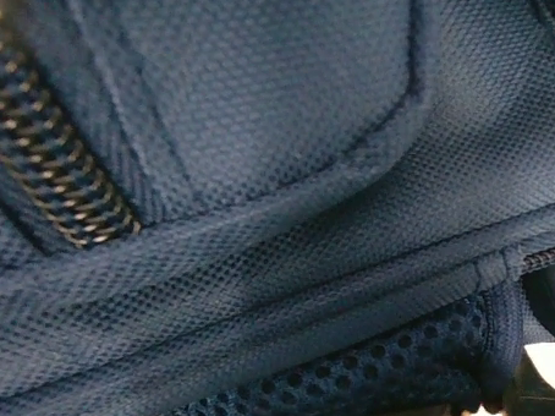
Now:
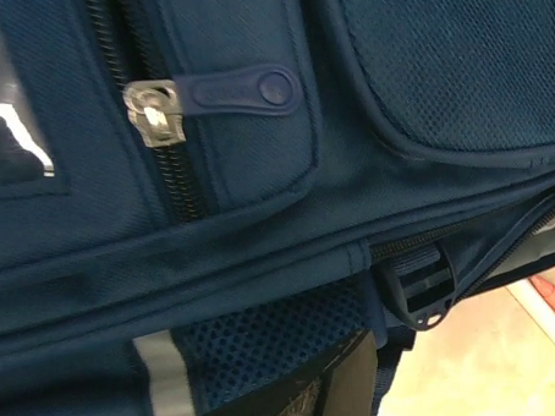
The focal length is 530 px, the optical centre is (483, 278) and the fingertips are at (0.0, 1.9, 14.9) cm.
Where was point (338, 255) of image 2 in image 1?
[458, 274]
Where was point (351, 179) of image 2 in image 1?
[495, 118]
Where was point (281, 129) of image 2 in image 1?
[330, 4]
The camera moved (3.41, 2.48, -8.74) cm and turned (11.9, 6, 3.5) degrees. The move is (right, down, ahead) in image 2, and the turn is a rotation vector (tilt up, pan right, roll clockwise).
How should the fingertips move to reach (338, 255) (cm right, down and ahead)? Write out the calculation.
Match in image 1: (458, 274)
Lens distortion: small
Corrected for the turn = (458, 274) rotated by (-11.9, -6, -3.5) degrees = (404, 389)
Parallax in y = 389 - 255 = 134 px
Pixels from centre = 389 - 278 = 111 px
Depth = (focal length · move down - pixels from centre · move ahead) / parallax = (530 · 2.48 - 111 · (-8.74)) / 134 = (1314.4 - (-970.14)) / 134 = 2284.54 / 134 = 17.0 cm
Right of the camera = (x - centre x) · depth / focal length = (338 - 483) · 17.0 / 530 = -4.7 cm
Down from the camera = (y - centre y) · depth / focal length = (255 - 278) · 17.0 / 530 = -0.7 cm
From the fingertips = (right, down, depth) - fingertips = (-4.7, -0.7, 17.0) - (0.0, 1.9, 14.9) = (-4.7, -2.6, 2.1) cm
Is that point where the fingertips would close? no
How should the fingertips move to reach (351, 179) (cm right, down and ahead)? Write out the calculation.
Match in image 1: (495, 118)
Lens distortion: small
Corrected for the turn = (495, 118) rotated by (-11.9, -6, -3.5) degrees = (434, 233)
Parallax in x = 434 - 351 = 83 px
Pixels from centre = 434 - 483 = -49 px
Depth = (focal length · move right - pixels from centre · move ahead) / parallax = (530 · 3.41 - (-49) · (-8.74)) / 83 = (1807.3 - 428.26) / 83 = 1379.04 / 83 = 16.6 cm
Right of the camera = (x - centre x) · depth / focal length = (351 - 483) · 16.6 / 530 = -4.1 cm
Down from the camera = (y - centre y) · depth / focal length = (179 - 278) · 16.6 / 530 = -3.1 cm
From the fingertips = (right, down, depth) - fingertips = (-4.1, -3.1, 16.6) - (0.0, 1.9, 14.9) = (-4.1, -5.0, 1.7) cm
Is that point where the fingertips would close? no
